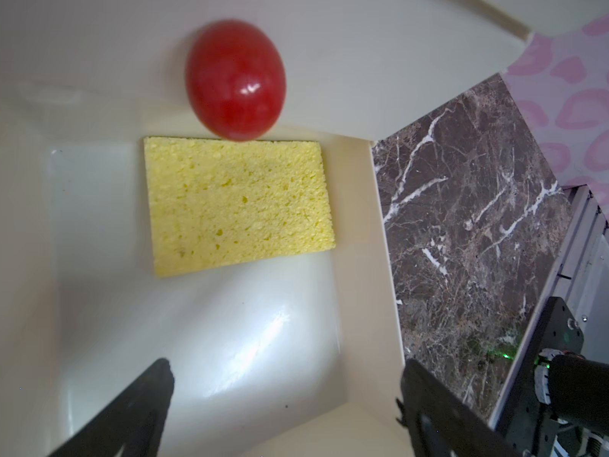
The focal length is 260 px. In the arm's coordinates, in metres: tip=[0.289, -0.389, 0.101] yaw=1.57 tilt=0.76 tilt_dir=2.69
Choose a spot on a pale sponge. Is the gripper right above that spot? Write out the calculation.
Pale sponge: at (239, 200)
Where the gripper would land: (234, 332)
Offset right in the image ≈ -0.007 m
Offset up in the image ≈ 0.079 m
Image right, in the arm's axes = (cos(yaw), sin(yaw)) = (cos(1.57), sin(1.57)) = (0.001, 1.000)
Image up, in the arm's axes = (-sin(yaw), cos(yaw)) = (-1.000, 0.001)
Move = offset right × image right + offset up × image up = -0.007 × (0.001, 1.000) + 0.079 × (-1.000, 0.001) = (-0.079, -0.007) m
Goal = tip + move = (0.289, -0.389) + (-0.079, -0.007) = (0.210, -0.396) m
Distance to move = √((-0.079)² + (-0.007)²) = 0.079 m
Lined up (within 0.02 m)? 0.079 ≥ 0.02, so no
